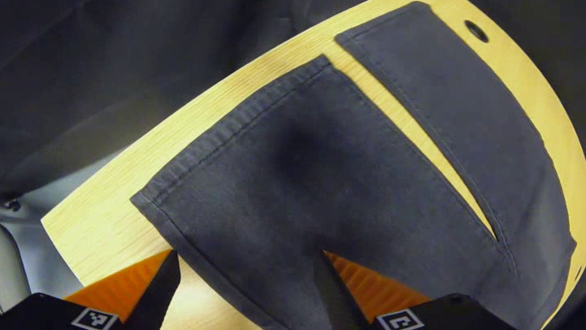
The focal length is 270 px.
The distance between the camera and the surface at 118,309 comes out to 3.0 in.
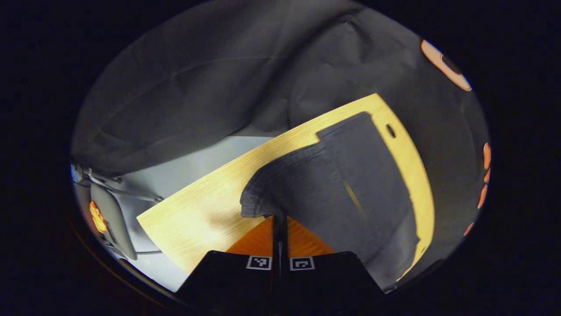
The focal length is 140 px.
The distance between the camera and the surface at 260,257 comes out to 2.7 in.
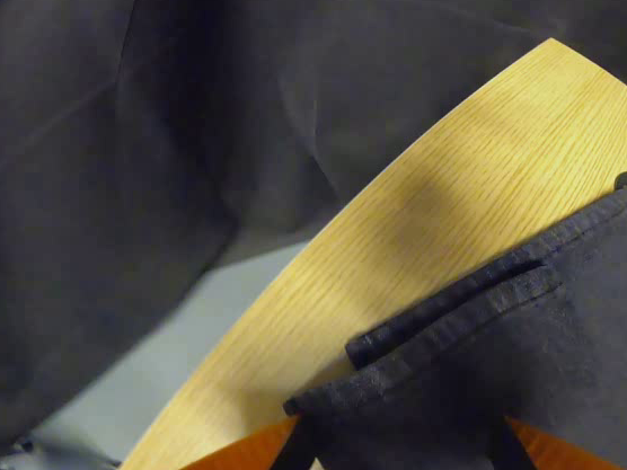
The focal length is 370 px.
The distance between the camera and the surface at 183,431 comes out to 6.2 in.
